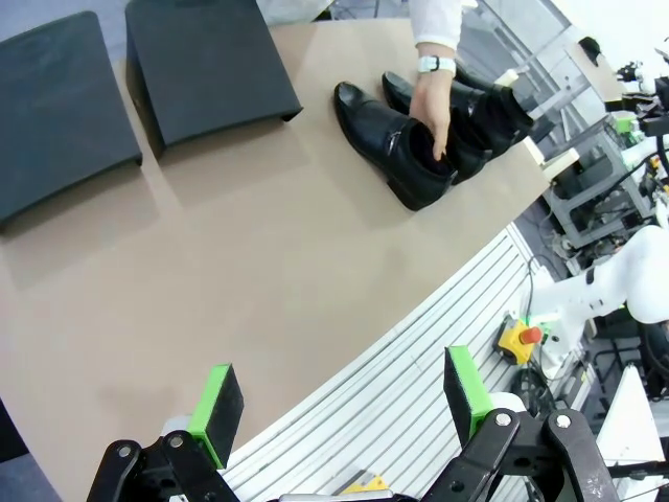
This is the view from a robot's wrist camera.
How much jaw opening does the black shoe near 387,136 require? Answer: 10.1cm
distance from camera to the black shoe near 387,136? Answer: 59.1cm
